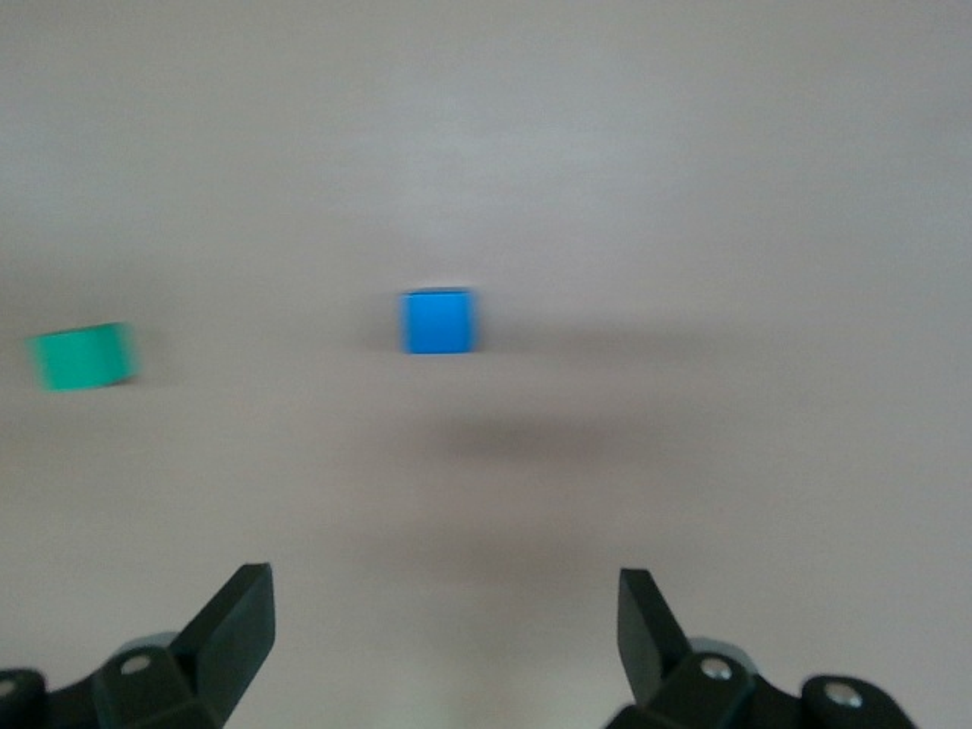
The blue cube seen at (436, 315) measures 5.8cm across.
Looking through the camera, the blue cube seen at (436, 315) is about 46.9cm away.
